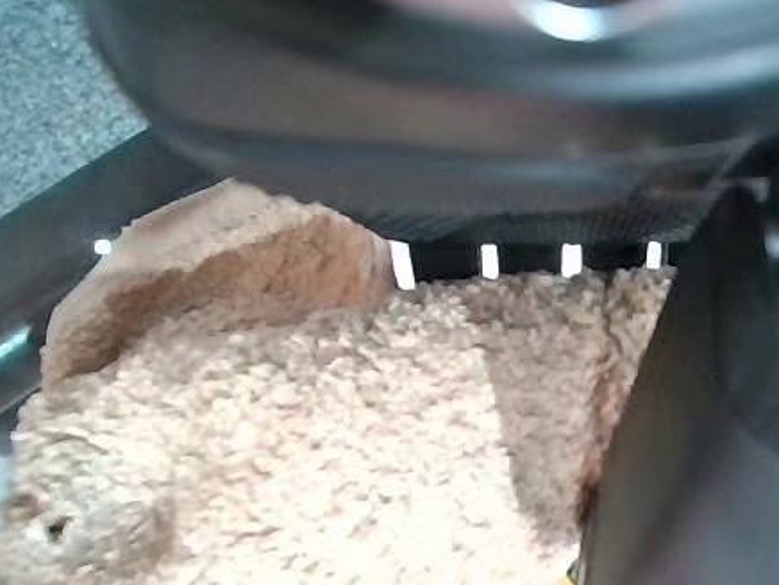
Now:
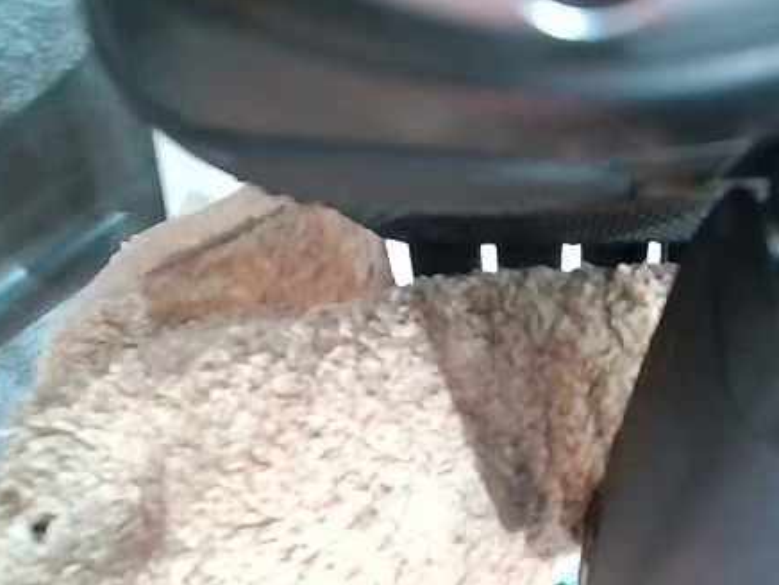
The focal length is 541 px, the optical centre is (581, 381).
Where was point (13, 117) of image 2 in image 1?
hidden
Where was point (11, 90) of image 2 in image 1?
hidden
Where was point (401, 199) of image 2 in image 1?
on the gripper
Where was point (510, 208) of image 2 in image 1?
on the gripper
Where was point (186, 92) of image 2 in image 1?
on the gripper
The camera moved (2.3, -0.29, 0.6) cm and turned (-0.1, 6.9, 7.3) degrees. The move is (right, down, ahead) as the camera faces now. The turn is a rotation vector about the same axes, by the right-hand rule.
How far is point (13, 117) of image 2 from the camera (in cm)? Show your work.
In image 1: hidden, so can't triangulate
Depth by eye ≈ 18.9 cm
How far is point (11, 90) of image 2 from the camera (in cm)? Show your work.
In image 1: hidden, so can't triangulate
Depth by eye ≈ 18.4 cm
